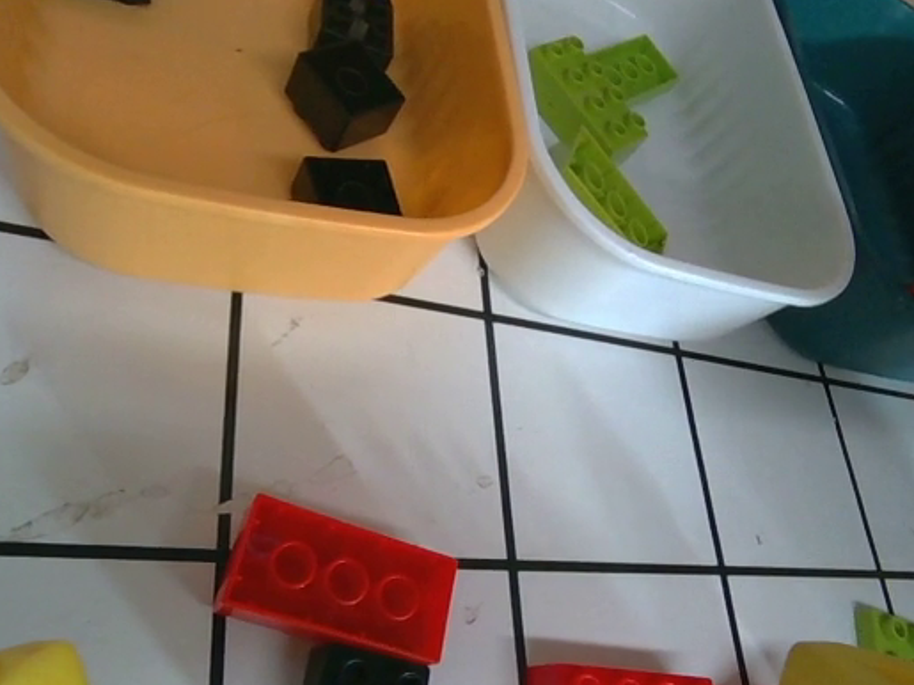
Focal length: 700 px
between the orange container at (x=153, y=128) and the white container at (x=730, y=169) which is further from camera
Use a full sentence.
Out of the orange container at (x=153, y=128) and the white container at (x=730, y=169), the one further from the camera is the white container.
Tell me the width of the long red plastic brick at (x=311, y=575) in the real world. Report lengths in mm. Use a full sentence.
A grasp on the long red plastic brick at (x=311, y=575) requires a jaw opening of about 33 mm.
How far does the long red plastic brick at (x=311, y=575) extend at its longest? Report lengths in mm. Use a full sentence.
The actual length of the long red plastic brick at (x=311, y=575) is close to 64 mm.
